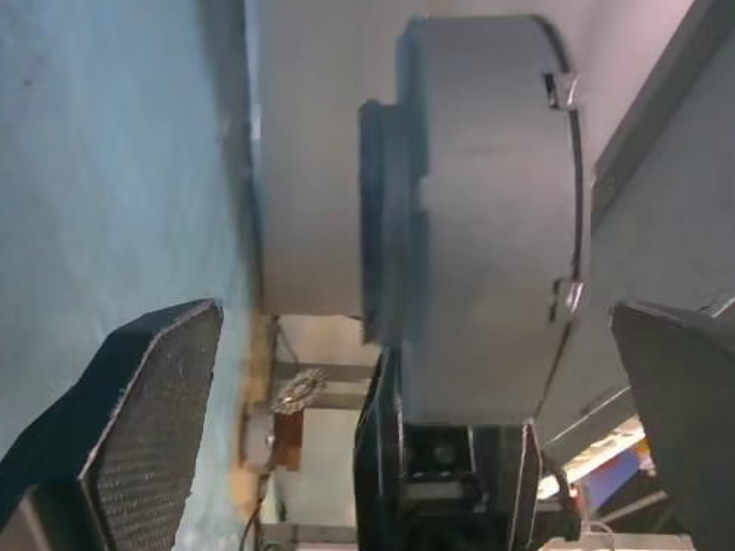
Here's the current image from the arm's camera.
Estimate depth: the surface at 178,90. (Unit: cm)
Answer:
Approximately 35.0 centimetres.
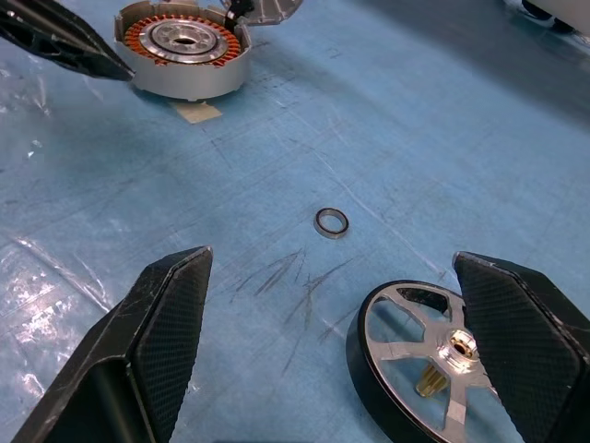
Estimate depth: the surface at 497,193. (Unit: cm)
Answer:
Approximately 25.7 centimetres.
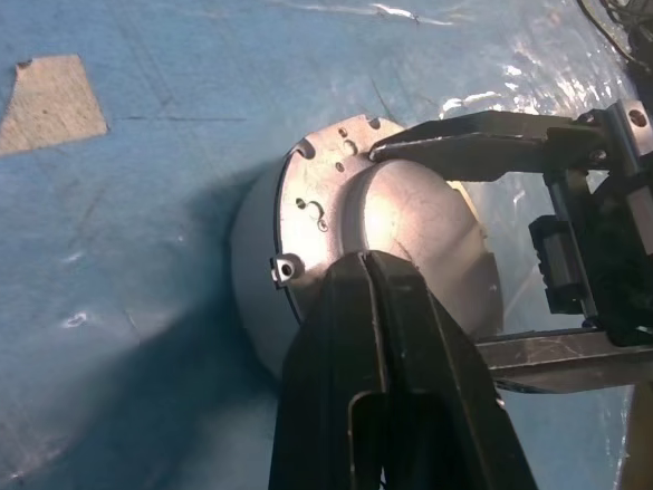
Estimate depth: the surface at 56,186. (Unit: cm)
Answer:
Approximately 10.7 centimetres.
